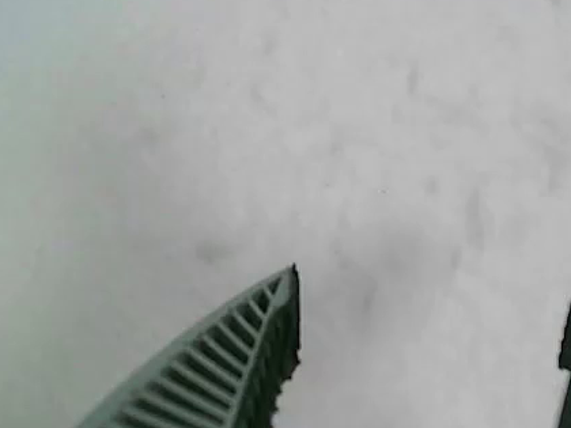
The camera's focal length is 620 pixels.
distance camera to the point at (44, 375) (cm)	18.1
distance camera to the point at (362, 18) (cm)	18.2
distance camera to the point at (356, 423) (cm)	15.9
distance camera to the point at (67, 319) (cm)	18.3
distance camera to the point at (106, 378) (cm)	17.7
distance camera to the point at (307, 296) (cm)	16.9
